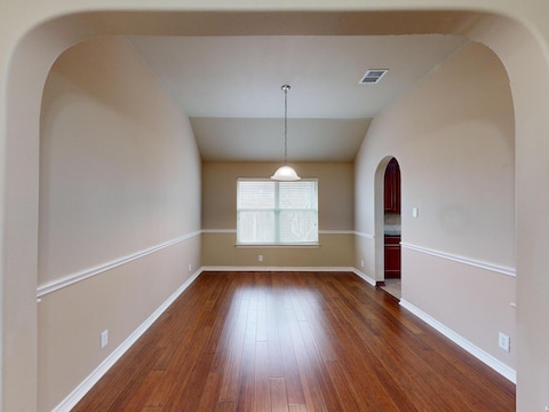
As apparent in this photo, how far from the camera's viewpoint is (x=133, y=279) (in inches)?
110

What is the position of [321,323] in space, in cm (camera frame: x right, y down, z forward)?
(53, 133, 340)

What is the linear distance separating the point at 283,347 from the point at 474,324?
67.9 inches

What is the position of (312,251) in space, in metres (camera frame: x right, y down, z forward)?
(0.80, 0.96, 6.33)

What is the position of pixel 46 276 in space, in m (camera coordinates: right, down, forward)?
(-1.30, 0.40, 1.63)

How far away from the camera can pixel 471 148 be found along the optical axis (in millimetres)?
2754

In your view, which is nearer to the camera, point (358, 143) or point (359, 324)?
point (359, 324)

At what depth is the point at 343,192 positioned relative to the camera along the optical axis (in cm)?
640

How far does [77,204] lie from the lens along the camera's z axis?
1924mm

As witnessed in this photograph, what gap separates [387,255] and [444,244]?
2526 millimetres

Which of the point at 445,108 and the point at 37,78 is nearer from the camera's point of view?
the point at 37,78

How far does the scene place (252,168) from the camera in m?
6.32

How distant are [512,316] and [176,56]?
364 centimetres

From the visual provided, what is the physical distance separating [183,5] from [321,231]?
552 cm

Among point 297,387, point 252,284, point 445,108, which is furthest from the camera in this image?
point 252,284

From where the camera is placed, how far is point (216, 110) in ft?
15.2

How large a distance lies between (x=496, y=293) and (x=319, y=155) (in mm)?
4124

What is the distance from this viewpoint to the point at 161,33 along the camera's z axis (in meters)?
1.38

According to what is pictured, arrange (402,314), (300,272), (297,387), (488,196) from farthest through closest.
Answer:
(300,272) > (402,314) > (488,196) > (297,387)

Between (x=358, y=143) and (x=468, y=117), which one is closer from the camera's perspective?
(x=468, y=117)

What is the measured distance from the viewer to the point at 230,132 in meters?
5.37

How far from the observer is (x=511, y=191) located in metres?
2.36

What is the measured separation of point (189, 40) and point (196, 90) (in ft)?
4.00
